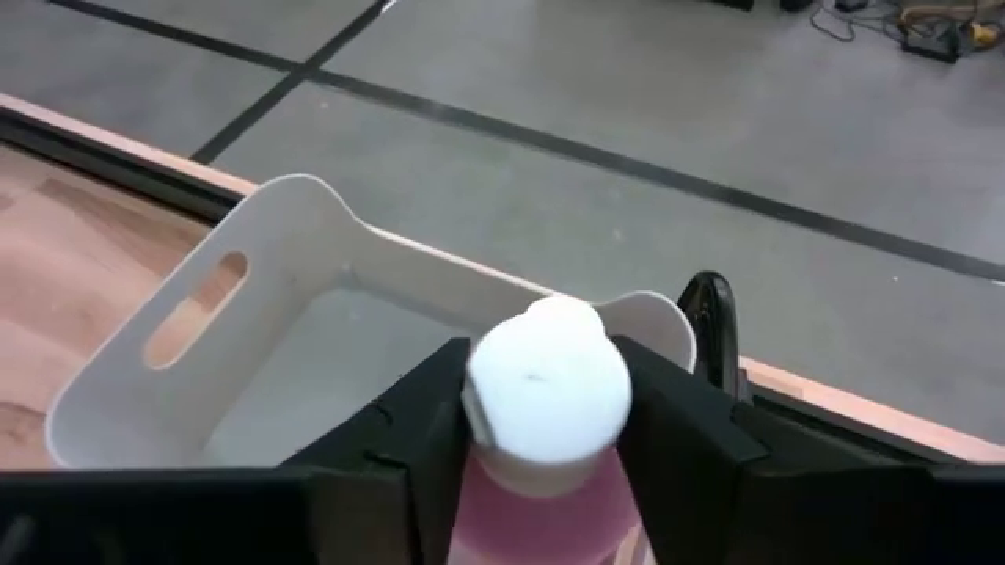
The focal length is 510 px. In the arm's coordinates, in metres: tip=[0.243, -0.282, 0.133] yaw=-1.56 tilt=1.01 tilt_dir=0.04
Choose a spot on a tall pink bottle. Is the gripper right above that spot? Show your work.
Tall pink bottle: pixel (540, 470)
Where the gripper would land: (549, 365)
Error right in the image ~ -0.004 m
Error up in the image ~ -0.027 m
Image right, in the arm's axes = (cos(yaw), sin(yaw)) = (cos(-1.56), sin(-1.56)) = (0.011, -1.000)
Image up, in the arm's axes = (-sin(yaw), cos(yaw)) = (1.000, 0.011)
Move = error right * image right + error up * image up = -0.004 * (0.011, -1.000) + (-0.027) * (1.000, 0.011) = (-0.027, 0.004) m
Goal = tip + move = (0.243, -0.282) + (-0.027, 0.004) = (0.216, -0.278) m
Distance to move = sqrt((-0.027)**2 + 0.004**2) = 0.027 m
Lined up (within 0.02 m)? 0.027 >= 0.02, so no
